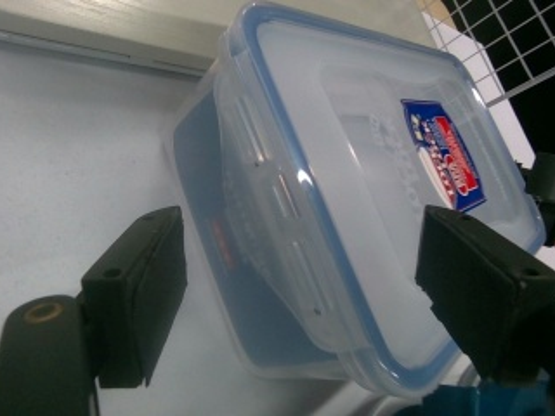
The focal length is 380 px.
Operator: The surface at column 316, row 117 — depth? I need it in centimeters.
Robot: 11.6 cm
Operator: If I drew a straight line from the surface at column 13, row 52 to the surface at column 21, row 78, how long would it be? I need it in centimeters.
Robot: 1.0 cm
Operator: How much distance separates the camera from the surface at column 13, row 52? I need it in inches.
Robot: 5.1 in
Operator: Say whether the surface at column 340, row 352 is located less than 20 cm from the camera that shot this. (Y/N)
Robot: Y
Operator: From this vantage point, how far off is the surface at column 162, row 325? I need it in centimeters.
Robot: 7.9 cm
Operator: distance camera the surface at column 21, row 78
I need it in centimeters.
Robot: 12.8 cm
